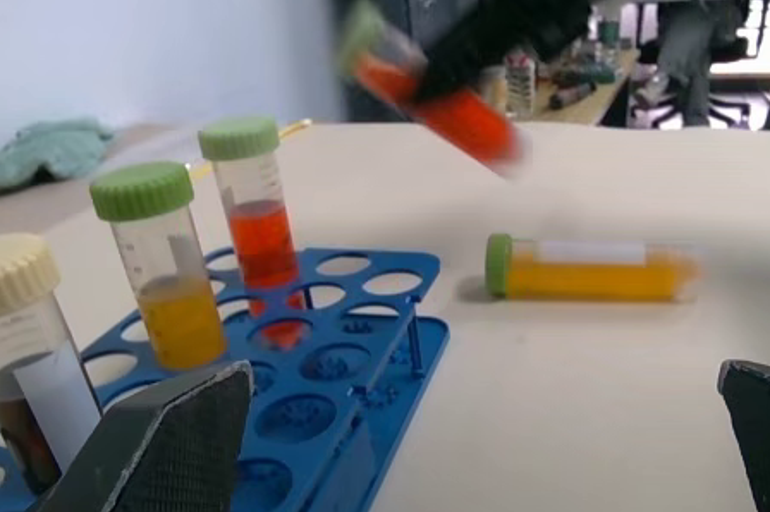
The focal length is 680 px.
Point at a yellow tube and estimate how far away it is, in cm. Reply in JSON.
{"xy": [543, 270], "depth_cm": 37.3}
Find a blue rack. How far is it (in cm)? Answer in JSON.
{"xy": [337, 399], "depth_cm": 23.7}
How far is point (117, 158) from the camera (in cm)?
75.1
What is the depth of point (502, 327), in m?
0.359
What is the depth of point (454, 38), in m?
0.353
